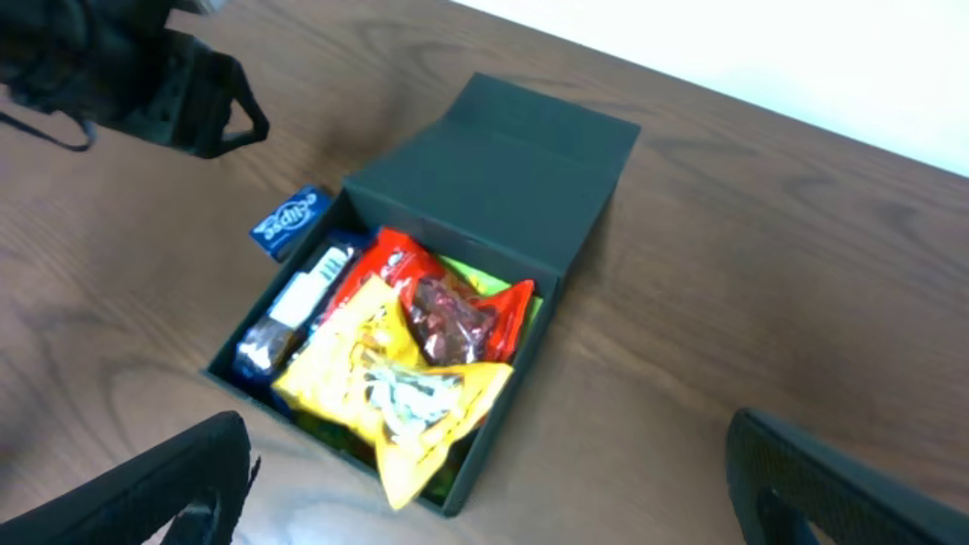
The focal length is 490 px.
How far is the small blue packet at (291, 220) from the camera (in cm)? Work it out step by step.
Physical size ≈ 7.9 cm
Endpoints: (263, 249), (322, 190)
Apparent size = √((322 - 263)² + (249 - 190)²) = 83 px
Depth = focal length × physical size / apparent size = 490 × 7.9 / 83 = 46.6 cm
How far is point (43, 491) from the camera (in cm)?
38.5
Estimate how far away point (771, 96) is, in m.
0.544
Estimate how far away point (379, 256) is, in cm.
42.5
